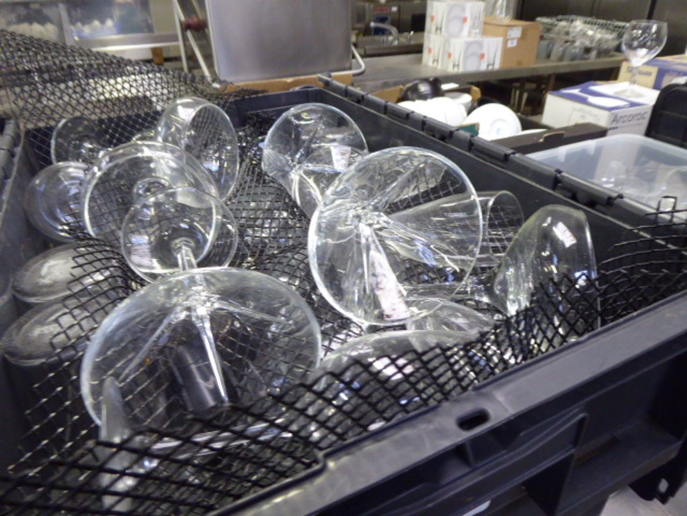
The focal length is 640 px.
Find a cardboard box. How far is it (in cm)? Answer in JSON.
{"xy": [596, 113], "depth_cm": 132.3}
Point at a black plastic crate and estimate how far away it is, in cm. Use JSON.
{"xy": [504, 158], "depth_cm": 77.5}
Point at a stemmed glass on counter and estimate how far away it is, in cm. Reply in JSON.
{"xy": [642, 47], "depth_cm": 145.9}
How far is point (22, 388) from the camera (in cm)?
64.3
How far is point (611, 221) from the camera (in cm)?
66.9
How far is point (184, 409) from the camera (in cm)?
56.0
